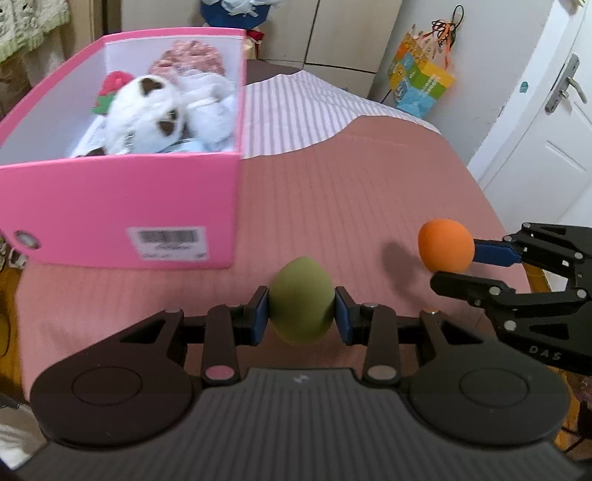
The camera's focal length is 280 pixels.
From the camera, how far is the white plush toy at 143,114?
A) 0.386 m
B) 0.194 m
B)
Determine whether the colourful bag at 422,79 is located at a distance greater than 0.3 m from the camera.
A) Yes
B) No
A)
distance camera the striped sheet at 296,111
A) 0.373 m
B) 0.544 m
A)
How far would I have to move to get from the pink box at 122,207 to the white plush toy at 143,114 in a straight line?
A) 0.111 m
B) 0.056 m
A)
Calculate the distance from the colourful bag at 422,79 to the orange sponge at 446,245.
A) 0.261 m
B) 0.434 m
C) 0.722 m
C)
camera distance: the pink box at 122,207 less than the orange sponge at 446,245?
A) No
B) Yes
B)
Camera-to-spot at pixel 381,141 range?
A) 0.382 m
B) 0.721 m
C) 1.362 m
A)
